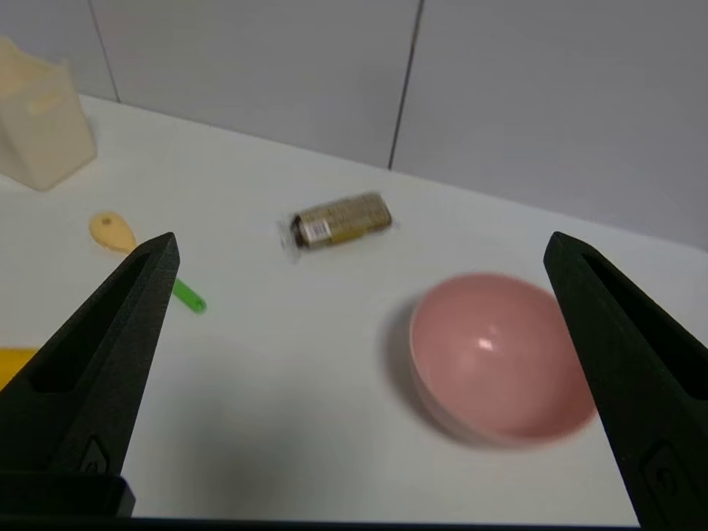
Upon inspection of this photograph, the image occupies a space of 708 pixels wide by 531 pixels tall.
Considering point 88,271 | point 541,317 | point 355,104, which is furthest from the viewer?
point 355,104

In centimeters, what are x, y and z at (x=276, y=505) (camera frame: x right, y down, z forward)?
(-5.7, 17.6, 34.5)

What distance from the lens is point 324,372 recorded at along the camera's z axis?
42.1 cm

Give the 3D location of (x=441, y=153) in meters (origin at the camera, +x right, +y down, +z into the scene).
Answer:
(0.102, -0.132, 0.576)

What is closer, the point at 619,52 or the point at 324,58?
the point at 619,52

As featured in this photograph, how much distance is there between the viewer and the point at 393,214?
56.3cm

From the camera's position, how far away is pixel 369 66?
52.1 centimetres

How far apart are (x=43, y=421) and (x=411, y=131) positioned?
0.543m

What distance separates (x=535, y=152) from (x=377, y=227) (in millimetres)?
193

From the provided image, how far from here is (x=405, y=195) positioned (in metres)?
0.586

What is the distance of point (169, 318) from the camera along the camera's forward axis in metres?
0.439

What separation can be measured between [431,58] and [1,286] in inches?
19.18

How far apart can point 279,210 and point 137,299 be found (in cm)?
46.6

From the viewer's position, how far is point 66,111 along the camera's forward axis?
51.9 cm

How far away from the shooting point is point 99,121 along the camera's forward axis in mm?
633

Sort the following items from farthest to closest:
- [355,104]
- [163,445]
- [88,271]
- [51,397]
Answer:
[355,104] > [88,271] > [163,445] > [51,397]

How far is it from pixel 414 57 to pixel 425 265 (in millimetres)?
216

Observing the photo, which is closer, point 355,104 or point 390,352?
point 390,352

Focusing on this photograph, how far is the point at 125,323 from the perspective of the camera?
3.30 inches

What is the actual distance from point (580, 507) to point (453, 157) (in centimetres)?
37.5

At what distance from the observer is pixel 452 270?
20.21 inches

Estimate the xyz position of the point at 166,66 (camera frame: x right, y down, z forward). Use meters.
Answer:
(-0.241, -0.257, 0.598)
